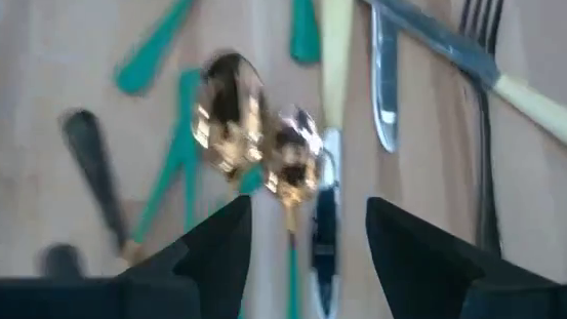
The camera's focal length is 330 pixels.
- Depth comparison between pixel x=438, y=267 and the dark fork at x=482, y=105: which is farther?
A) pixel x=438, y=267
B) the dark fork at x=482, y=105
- B
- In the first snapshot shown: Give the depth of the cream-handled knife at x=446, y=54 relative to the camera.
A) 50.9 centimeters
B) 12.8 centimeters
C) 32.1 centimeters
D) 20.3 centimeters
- D
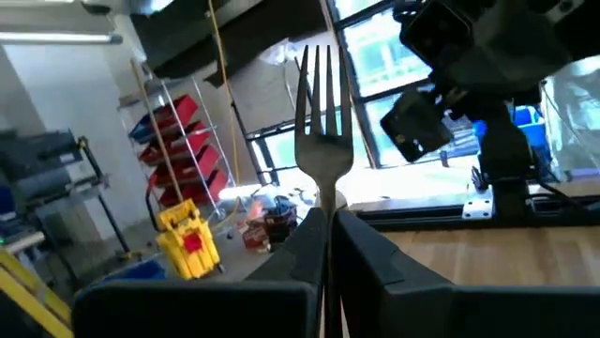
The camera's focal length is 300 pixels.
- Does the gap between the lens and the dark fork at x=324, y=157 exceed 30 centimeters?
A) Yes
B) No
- B
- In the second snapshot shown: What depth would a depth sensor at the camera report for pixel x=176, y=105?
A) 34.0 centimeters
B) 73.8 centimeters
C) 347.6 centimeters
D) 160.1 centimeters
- C
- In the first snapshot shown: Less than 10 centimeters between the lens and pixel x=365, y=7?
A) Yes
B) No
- B
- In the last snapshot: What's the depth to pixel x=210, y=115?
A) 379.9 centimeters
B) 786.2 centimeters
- A
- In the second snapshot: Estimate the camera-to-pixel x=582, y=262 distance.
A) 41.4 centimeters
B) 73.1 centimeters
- A
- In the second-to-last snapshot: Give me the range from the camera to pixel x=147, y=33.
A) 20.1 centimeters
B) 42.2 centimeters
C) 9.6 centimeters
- A
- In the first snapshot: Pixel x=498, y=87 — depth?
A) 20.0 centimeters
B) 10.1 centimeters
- A
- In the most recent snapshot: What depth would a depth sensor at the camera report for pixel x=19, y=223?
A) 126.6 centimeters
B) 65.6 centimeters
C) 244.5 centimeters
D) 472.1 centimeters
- C
